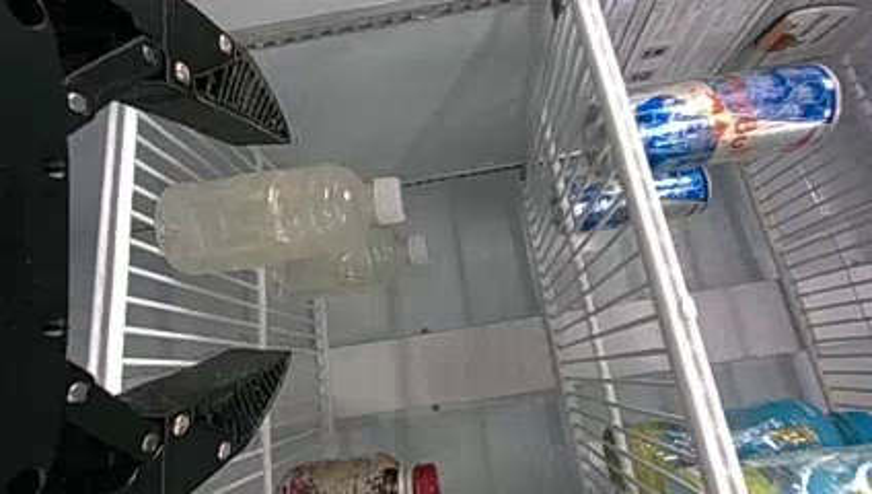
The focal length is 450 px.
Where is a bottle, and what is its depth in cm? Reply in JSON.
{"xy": [245, 221], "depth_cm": 27.3}
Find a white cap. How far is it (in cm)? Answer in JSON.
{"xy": [385, 186], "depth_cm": 28.8}
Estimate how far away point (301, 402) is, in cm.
53.1
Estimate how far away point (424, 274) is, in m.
0.586
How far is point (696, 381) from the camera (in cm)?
19.4
